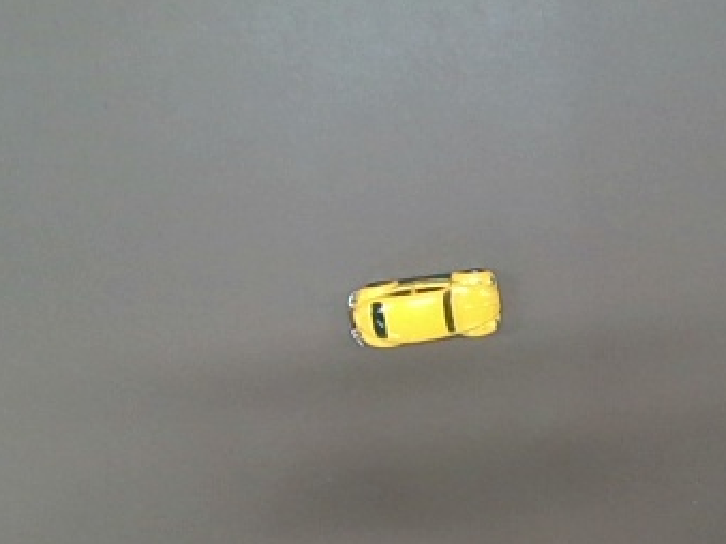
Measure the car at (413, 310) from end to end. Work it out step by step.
Actual size ≈ 10.7 cm
Endpoints: (352, 319), (500, 299)
Size in the image = √((500 − 352)² + (319 − 299)²) = 149 px
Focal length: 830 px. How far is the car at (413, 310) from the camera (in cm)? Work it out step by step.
Depth = focal length × actual size / size in the image = 830 × 10.7 / 149 = 59.6 cm
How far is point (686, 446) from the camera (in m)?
0.646
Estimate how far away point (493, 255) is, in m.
0.605
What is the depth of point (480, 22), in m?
0.563
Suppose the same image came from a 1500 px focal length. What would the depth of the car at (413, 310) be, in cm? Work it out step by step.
Depth = focal length × actual size / size in the image = 1500 × 10.7 / 149 = 107.7 cm
